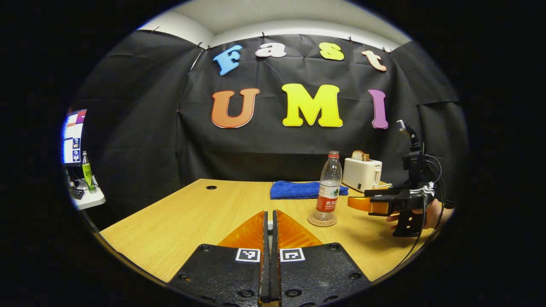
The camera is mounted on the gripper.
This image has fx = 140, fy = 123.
<question>In terms of distance to the camera, which is greater: the spot at pixel (290,91) or the table seen at (192,218)?</question>
<answer>spot at pixel (290,91)</answer>
<question>How far does the spot at pixel (290,91) sit from the table seen at (192,218) in centimeters?</question>
<answer>81.6</answer>
<question>I want to know how far the spot at pixel (347,190) is from the camera. (Unit: centimeters)</question>
<answer>49.8</answer>
<question>What distance is the spot at pixel (279,108) from the camera at in centimeters?</question>
<answer>71.8</answer>
<question>Give an estimate of the distance between the spot at pixel (347,190) and the spot at pixel (301,59). (Unit: centimeters)</question>
<answer>93.8</answer>
<question>what is distance of the spot at pixel (206,246) to the camera
(Unit: centimeters)</question>
<answer>6.2</answer>
<question>From the camera's point of view, is the spot at pixel (286,131) more than 34 cm away?</question>
<answer>yes</answer>
<question>is the spot at pixel (248,123) further away than 56 cm from cam</question>
<answer>yes</answer>
